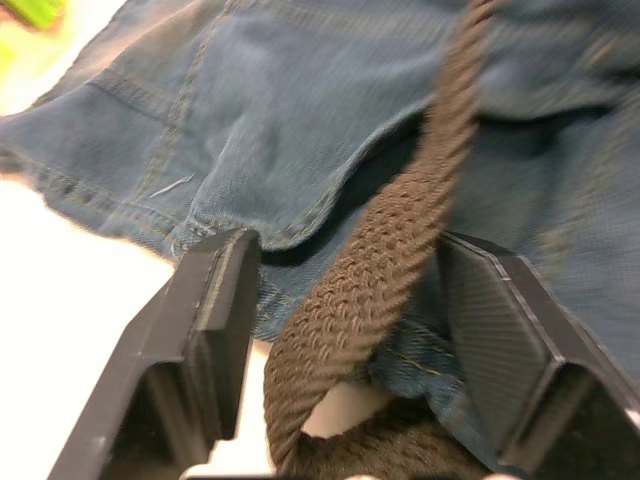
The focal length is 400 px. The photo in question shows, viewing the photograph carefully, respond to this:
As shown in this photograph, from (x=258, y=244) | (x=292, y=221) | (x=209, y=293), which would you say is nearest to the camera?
(x=209, y=293)

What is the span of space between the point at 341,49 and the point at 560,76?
0.264ft

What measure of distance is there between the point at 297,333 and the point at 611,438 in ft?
0.181

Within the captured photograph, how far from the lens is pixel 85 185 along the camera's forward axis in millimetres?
182

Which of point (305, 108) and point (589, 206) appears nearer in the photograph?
point (589, 206)

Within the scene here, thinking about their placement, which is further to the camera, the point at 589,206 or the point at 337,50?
the point at 337,50

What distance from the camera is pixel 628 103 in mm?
105

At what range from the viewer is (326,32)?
0.164m

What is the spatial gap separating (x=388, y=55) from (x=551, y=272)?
3.75 inches

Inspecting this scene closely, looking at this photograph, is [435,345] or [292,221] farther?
[292,221]

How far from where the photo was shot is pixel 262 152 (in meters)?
0.147

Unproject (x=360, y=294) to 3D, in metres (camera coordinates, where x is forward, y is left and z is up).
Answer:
(0.074, -0.008, -0.011)

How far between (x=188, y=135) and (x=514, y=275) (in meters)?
0.151

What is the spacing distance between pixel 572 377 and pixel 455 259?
30 mm

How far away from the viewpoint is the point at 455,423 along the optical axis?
0.254ft

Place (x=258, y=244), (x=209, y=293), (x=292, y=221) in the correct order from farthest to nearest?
(x=292, y=221) > (x=258, y=244) > (x=209, y=293)

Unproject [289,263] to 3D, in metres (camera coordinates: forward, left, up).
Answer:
(0.124, 0.009, -0.008)

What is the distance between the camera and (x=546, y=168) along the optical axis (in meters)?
0.111

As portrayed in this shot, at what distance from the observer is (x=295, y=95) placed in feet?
0.507

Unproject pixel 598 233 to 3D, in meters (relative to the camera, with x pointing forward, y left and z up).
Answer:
(0.096, -0.070, 0.001)

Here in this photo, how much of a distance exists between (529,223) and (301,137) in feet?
0.270

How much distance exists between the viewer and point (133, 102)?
0.631 feet

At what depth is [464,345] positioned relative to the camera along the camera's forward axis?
7.4 centimetres
